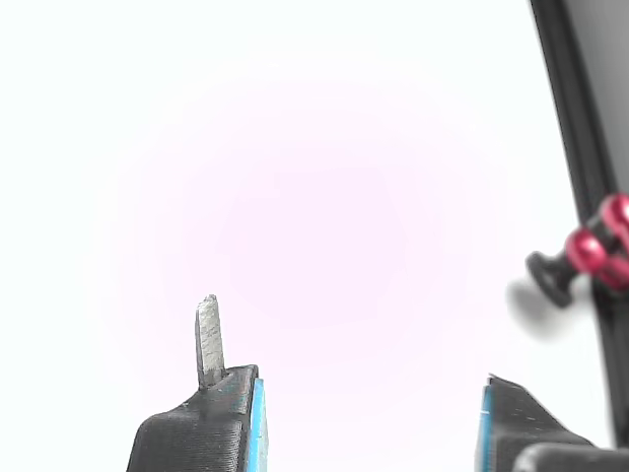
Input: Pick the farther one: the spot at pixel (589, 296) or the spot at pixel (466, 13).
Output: spot at pixel (466, 13)
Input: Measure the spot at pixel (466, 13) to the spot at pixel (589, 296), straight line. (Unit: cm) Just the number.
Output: 23.4
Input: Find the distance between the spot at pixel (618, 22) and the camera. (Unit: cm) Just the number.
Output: 57.8
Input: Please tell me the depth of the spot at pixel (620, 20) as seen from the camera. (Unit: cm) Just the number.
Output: 57.7
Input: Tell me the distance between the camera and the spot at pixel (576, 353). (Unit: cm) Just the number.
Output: 38.4
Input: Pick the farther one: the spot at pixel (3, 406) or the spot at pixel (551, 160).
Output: spot at pixel (551, 160)
